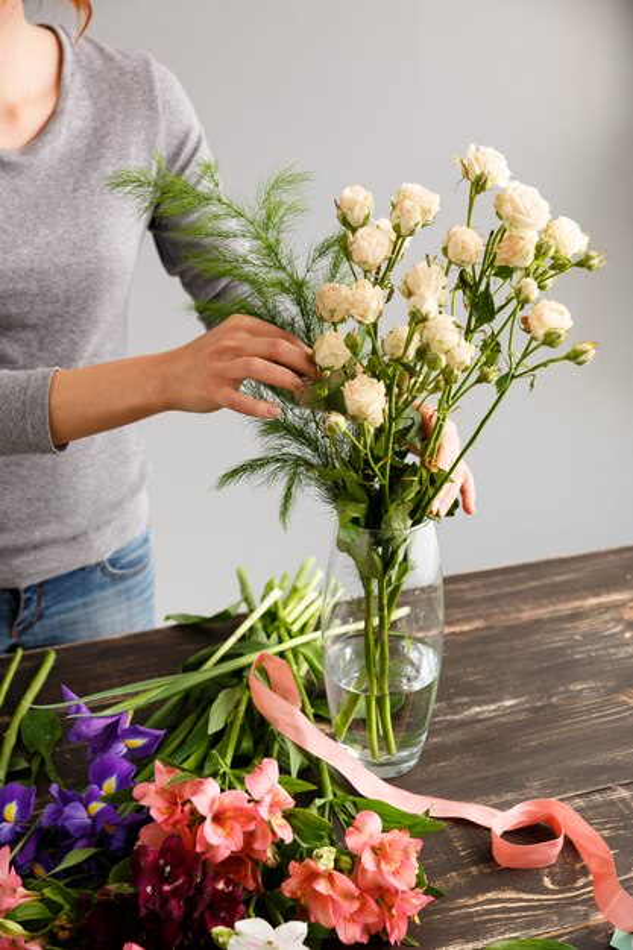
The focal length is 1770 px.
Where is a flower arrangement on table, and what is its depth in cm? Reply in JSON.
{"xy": [381, 378], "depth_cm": 168.3}
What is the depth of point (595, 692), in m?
1.996
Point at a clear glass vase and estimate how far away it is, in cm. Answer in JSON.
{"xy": [383, 644], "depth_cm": 178.4}
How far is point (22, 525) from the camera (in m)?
2.373
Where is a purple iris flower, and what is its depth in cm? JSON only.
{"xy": [110, 732], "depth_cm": 178.6}
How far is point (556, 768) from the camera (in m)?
1.861
